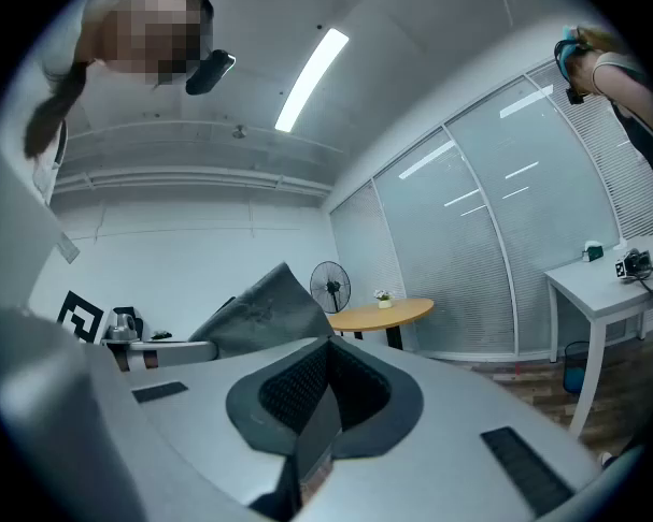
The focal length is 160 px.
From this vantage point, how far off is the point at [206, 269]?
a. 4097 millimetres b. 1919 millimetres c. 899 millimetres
b

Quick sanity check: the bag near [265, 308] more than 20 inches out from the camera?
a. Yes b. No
b

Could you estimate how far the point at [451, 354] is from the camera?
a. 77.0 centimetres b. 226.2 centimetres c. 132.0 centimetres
c

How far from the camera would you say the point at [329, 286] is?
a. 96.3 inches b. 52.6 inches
a

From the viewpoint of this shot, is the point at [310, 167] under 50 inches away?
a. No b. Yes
a

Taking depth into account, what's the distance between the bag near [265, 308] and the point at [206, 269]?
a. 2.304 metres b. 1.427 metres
a

